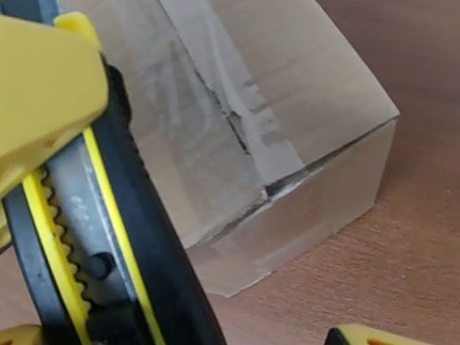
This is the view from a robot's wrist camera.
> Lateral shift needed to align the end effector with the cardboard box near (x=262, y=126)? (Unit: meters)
Probably 0.025 m to the right.
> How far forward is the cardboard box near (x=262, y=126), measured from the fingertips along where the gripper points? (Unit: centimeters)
10.4 cm forward.
